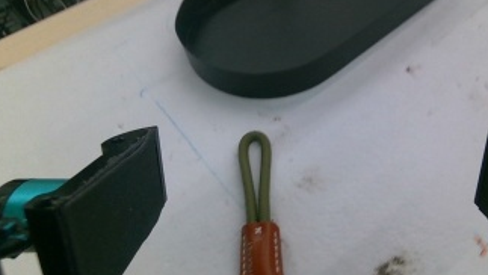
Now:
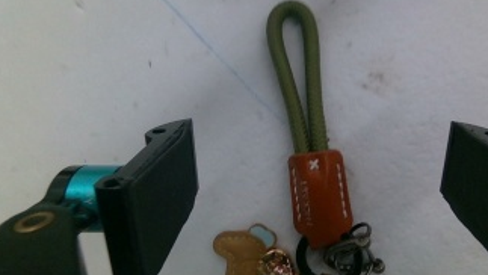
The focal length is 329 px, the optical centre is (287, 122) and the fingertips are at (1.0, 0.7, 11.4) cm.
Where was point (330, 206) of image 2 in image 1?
[266, 260]
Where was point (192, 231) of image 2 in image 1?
out of view
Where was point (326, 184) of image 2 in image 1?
[265, 245]
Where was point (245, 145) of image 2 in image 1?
[212, 222]
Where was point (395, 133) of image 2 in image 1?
[318, 218]
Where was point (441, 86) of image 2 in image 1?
[350, 188]
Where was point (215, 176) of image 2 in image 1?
[186, 244]
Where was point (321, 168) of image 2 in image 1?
[262, 233]
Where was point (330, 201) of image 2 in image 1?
[266, 257]
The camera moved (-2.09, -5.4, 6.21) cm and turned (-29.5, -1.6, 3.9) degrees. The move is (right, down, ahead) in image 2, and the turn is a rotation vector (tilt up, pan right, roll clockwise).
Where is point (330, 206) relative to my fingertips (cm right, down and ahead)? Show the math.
Match in image 1: (266, 260)
Lens distortion: small
Without the rotation = (266, 260) rotated by (29.5, 1.6, -3.9) degrees = (280, 84)
Parallax in y = 84 - 206 = -122 px
Pixels from centre = 84 - 122 = -38 px
Depth = (focal length * move down - pixels from centre * move ahead) / parallax = (329 * (-5.4) - (-38) * 6.21) / (-122) = (-1776.6 - (-235.98)) / (-122) = -1540.62 / (-122) = 12.6 cm
Right of the camera = (x - centre x) * depth / focal length = (330 - 287) * 12.6 / 329 = 1.6 cm
Down from the camera = (y - centre y) * depth / focal length = (206 - 122) * 12.6 / 329 = 3.2 cm
From the fingertips = (right, down, depth) - fingertips = (1.6, 3.2, 12.6) - (1.0, 0.7, 11.4) = (0.6, 2.5, 1.2) cm
Would the fingertips close on that exact spot? no
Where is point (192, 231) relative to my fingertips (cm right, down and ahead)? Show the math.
Match in image 1: out of view, so can't triangulate
Depth: about 14.6 cm
Right of the camera = (x - centre x) * depth / focal length = (192 - 287) * 14.6 / 329 = -4.2 cm
Down from the camera = (y - centre y) * depth / focal length = (231 - 122) * 14.6 / 329 = 4.8 cm
From the fingertips = (right, down, depth) - fingertips = (-4.2, 4.8, 14.6) - (1.0, 0.7, 11.4) = (-5.2, 4.1, 3.2) cm
Would the fingertips close on that exact spot? no
